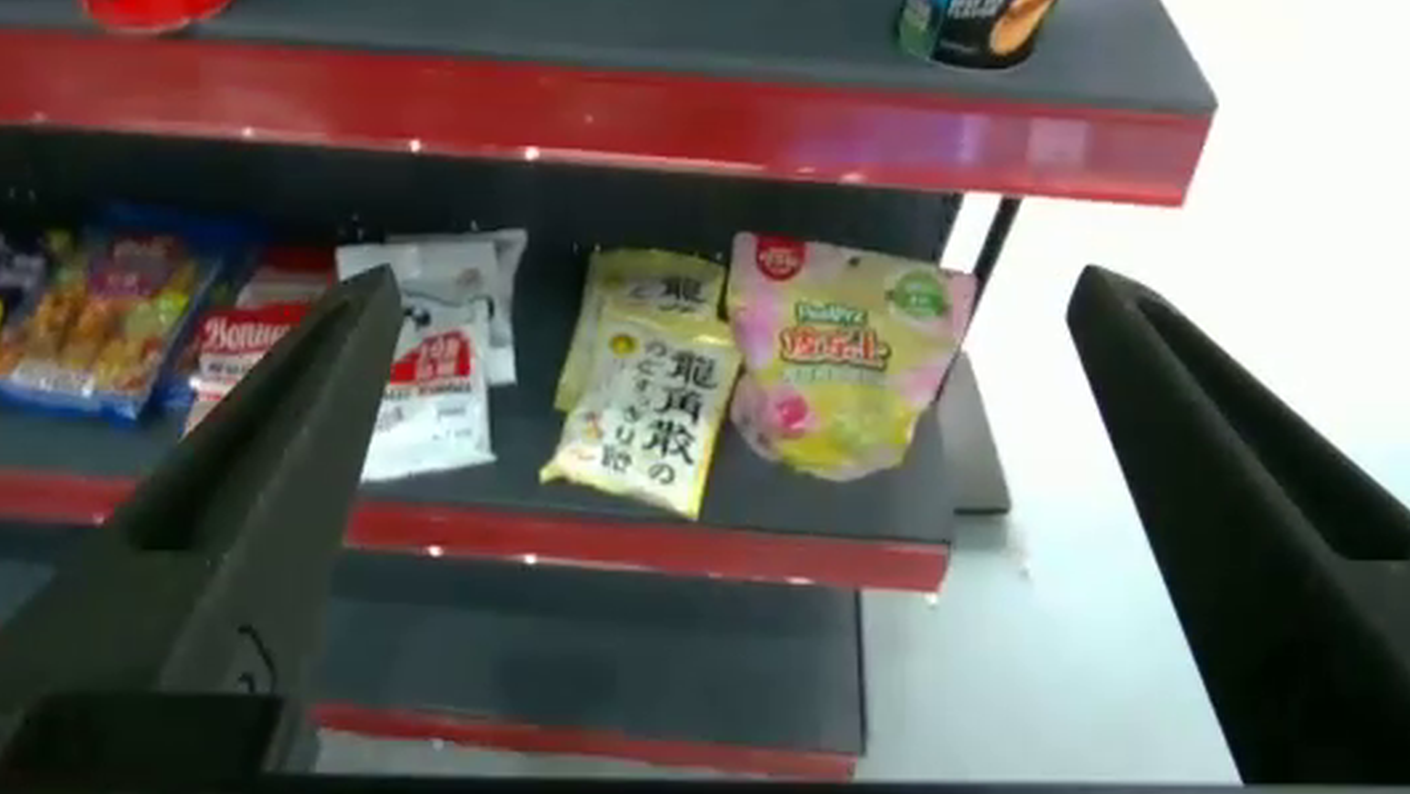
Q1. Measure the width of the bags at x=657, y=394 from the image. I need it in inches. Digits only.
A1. 4.6

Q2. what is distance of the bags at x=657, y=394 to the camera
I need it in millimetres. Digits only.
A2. 750

